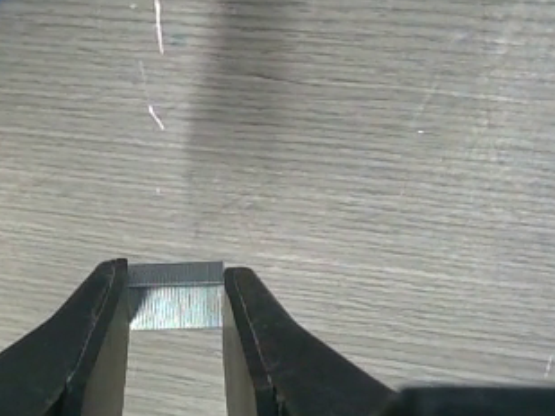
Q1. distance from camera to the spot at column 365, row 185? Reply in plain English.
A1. The distance from the camera to the spot at column 365, row 185 comes out to 20.0 cm.

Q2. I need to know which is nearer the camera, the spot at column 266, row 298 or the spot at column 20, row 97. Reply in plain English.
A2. Of the spot at column 266, row 298 and the spot at column 20, row 97, the one in front from the camera's view is the spot at column 266, row 298.

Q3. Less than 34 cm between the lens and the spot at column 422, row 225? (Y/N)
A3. Y

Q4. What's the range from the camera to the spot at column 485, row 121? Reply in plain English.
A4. The distance from the camera to the spot at column 485, row 121 is 19.1 cm.

